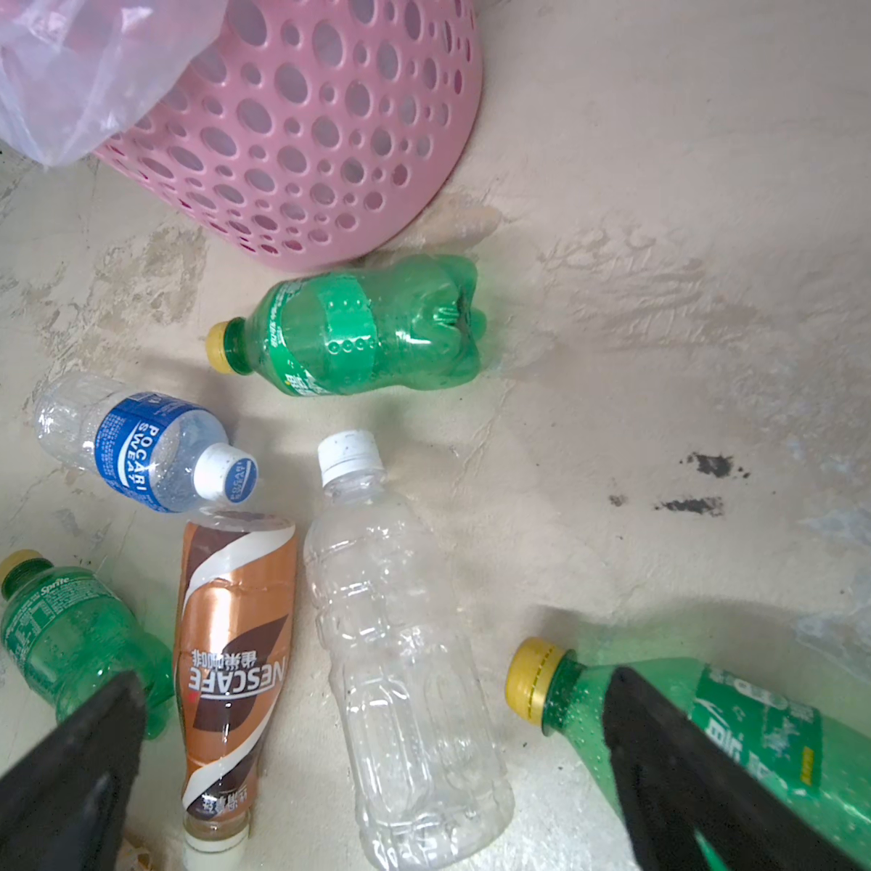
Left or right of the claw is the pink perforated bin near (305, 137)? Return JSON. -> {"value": "left"}
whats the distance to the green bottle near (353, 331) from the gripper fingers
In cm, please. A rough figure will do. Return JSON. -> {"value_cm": 16}
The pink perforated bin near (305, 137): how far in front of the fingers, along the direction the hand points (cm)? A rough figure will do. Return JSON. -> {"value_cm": 18}
